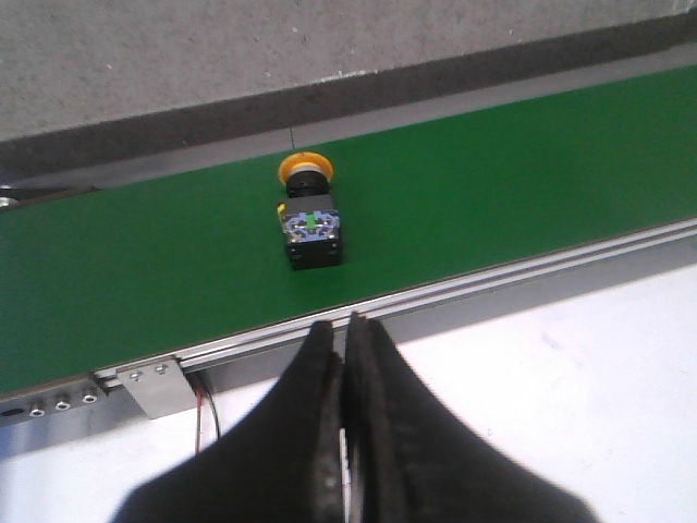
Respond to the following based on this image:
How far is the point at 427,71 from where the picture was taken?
17.92 inches

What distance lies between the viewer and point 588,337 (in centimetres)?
38.6

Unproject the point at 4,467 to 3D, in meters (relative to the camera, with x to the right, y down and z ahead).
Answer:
(-0.219, 0.146, 0.341)

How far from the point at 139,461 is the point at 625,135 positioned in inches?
16.37

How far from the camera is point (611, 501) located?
0.317 metres

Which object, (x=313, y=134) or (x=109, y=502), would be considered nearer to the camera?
(x=109, y=502)

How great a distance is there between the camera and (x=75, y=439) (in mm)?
352

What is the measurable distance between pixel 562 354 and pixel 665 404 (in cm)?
6.8

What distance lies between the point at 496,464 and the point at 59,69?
1.649 feet

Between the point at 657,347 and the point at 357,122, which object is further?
the point at 357,122

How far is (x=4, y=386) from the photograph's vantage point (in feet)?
0.993

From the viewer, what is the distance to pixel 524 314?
401 mm

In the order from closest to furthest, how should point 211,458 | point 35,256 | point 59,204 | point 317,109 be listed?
1. point 211,458
2. point 35,256
3. point 59,204
4. point 317,109

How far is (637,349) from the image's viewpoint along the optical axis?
1.241 feet

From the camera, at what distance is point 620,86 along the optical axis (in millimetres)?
450

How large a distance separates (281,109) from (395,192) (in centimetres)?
13.0

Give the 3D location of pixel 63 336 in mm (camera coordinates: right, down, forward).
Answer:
(-171, 59, 322)

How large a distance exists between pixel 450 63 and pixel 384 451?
43.0 centimetres

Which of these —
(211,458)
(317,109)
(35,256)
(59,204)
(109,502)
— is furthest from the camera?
(317,109)

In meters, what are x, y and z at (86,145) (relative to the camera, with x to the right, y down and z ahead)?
(-0.206, -0.072, 0.422)

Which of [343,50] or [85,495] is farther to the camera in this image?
[343,50]

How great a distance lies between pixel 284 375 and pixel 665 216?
0.352 meters

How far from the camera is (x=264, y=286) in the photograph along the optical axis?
1.114 ft
